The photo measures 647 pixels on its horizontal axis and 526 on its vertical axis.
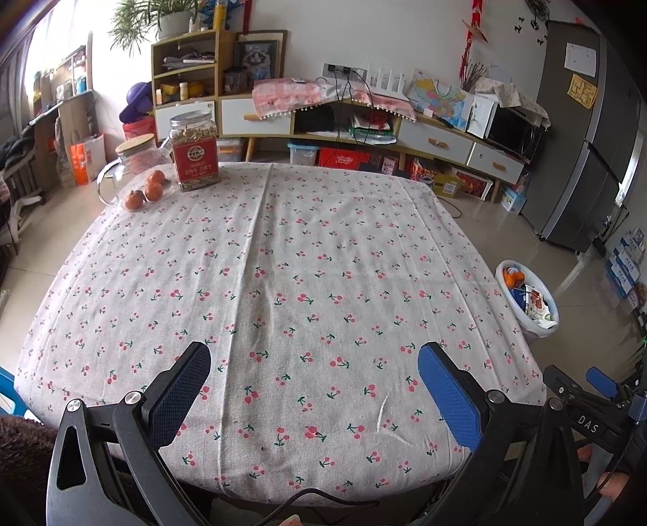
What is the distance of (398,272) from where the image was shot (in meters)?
0.333

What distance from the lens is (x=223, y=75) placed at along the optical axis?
88.4 centimetres

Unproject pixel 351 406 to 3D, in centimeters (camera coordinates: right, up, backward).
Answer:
(3.2, -12.2, -20.1)

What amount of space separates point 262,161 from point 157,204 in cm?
104.1

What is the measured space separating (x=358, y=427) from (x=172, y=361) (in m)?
0.186

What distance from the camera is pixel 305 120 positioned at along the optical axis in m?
1.107

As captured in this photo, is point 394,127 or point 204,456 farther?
point 394,127

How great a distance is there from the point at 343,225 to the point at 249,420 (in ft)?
1.021

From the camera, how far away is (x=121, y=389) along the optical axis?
0.170 meters

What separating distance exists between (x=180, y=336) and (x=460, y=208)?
4.828 feet

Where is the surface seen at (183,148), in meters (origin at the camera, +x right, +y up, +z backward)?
(-0.241, 0.226, -0.362)

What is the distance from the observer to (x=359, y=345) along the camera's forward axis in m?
0.249

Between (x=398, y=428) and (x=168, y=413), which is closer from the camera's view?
(x=168, y=413)

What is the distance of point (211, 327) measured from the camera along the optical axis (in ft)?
0.780

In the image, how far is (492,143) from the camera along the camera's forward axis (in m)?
1.056

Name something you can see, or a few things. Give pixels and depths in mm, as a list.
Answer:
- jar (195,150): 377 mm

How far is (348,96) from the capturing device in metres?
0.982

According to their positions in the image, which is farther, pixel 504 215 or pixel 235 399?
pixel 504 215
